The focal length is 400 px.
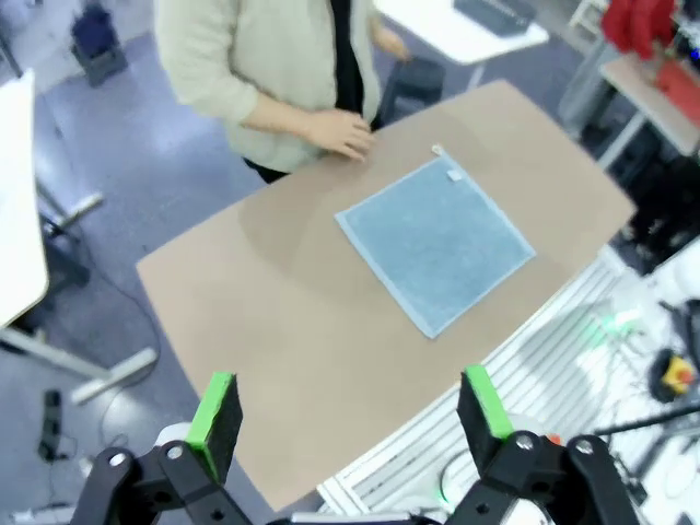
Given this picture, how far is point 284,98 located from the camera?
0.791 meters

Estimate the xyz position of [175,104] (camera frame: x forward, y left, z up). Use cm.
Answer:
(224.2, 111.0, 106.1)

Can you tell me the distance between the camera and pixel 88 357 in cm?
157.2

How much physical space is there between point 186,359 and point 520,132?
103.3 centimetres

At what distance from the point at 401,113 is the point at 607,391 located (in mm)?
1744

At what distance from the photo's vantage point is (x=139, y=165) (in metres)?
2.029

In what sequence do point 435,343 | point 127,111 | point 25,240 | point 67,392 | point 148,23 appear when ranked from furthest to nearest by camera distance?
point 148,23, point 127,111, point 67,392, point 25,240, point 435,343

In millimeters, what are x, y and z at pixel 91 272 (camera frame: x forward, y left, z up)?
(1747, 1319, -19)

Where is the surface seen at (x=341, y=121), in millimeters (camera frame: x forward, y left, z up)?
(800, 13, 311)

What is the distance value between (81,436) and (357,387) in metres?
1.522

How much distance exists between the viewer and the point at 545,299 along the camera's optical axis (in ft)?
2.650

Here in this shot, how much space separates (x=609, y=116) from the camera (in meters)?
2.439

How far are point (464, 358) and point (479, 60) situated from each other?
40.15 inches

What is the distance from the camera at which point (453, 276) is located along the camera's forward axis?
32.37 inches

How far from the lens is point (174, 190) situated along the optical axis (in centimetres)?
195.8

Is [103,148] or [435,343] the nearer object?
[435,343]

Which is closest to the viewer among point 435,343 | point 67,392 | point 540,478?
point 540,478

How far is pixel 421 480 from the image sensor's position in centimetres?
76.5

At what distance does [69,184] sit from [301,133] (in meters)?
2.012

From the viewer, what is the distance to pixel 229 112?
2.319 ft

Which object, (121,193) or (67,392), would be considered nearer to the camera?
(67,392)

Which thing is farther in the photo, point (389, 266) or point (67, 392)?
point (67, 392)

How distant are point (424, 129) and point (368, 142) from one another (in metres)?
0.244
